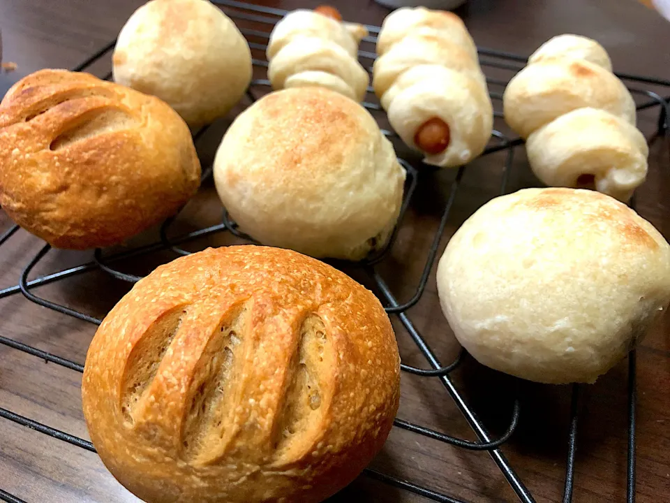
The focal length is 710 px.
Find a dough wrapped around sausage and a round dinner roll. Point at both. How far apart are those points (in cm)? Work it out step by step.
Dough wrapped around sausage: pixel (577, 119), depth ≈ 29.4 cm
Round dinner roll: pixel (310, 174), depth ≈ 26.5 cm
Offset across the image ≈ 11.3 cm
Depth offset = 29.4 - 26.5 = 2.9 cm
Straight-line distance = √(offset across the image² + depth offset²) = √(11.3² + 2.9²) = 11.7 cm
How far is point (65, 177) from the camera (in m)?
0.26
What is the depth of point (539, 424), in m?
0.25
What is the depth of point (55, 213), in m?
0.27
